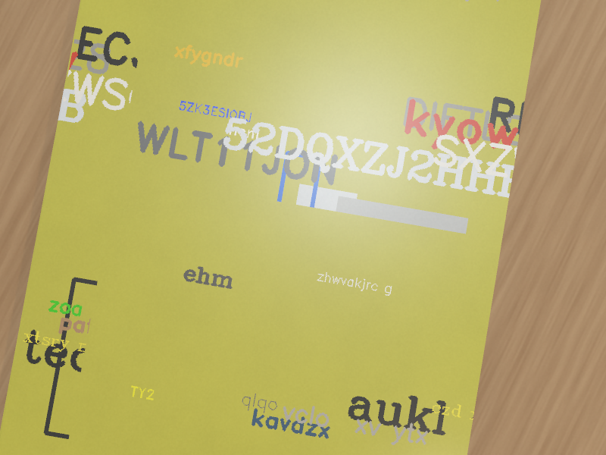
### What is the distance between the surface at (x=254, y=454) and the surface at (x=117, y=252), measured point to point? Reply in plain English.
Somewhere around 87 mm.

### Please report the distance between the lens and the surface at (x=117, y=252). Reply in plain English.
Estimated at 191 mm.

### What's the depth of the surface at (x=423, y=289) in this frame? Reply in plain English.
190 mm, roughly.

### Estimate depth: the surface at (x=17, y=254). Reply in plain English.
211 mm, roughly.

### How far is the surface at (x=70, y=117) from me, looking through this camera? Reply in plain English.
Maybe 192 mm.

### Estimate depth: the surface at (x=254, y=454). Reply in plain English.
189 mm from the camera.

